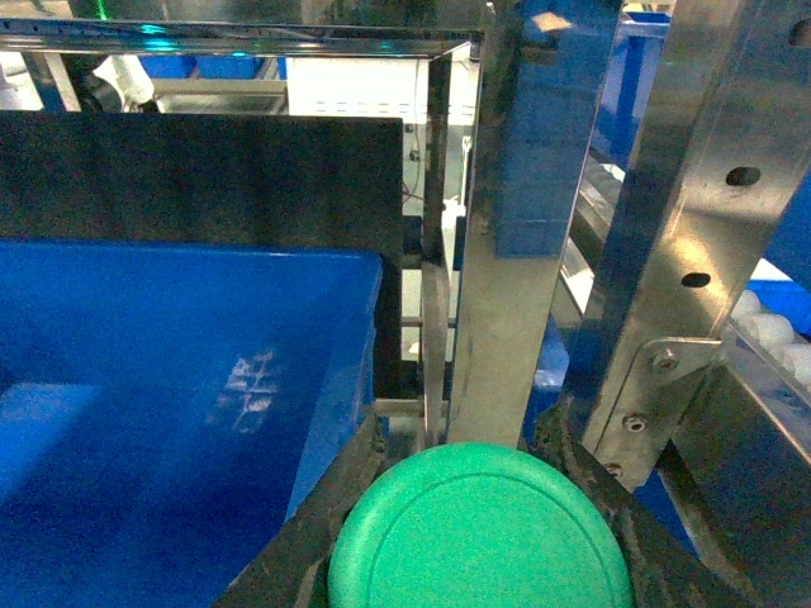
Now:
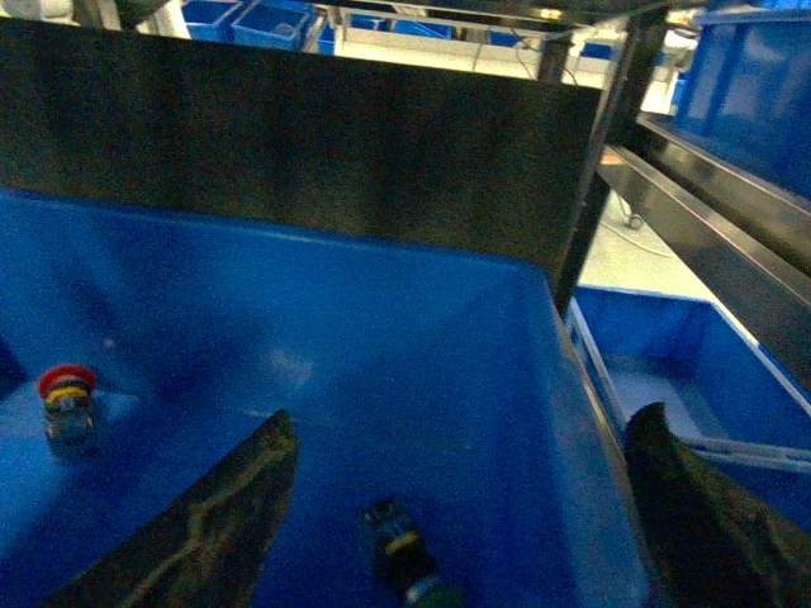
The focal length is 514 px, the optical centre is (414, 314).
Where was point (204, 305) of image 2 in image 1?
[144, 308]
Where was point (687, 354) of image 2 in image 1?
hidden
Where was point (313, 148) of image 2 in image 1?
[205, 184]
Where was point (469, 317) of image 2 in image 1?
[337, 296]
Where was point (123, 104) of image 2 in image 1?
[63, 165]
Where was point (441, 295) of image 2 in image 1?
[313, 282]
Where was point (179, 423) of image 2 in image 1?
[138, 401]
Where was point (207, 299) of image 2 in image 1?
[145, 303]
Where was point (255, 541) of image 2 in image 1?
on the gripper
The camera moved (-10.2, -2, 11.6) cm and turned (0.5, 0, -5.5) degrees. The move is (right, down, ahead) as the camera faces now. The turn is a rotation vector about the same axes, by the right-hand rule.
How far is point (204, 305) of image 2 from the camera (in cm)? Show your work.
Match in image 1: (144, 308)
Lens distortion: small
With the camera's turn undone = (144, 308) rotated by (-0.5, 0, 5.5) degrees = (146, 287)
Parallax in x = 146 - 204 = -58 px
Pixels from centre = 146 - 414 = -268 px
Depth = (focal length * move right - pixels from centre * move ahead) / parallax = (514 * (-10.2) - (-268) * 11.6) / (-58) = (-5242.8 - (-3108.8)) / (-58) = -2134 / (-58) = 36.8 cm
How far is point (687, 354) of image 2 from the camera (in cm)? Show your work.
Match in image 1: hidden, so can't triangulate
Depth: about 101.1 cm
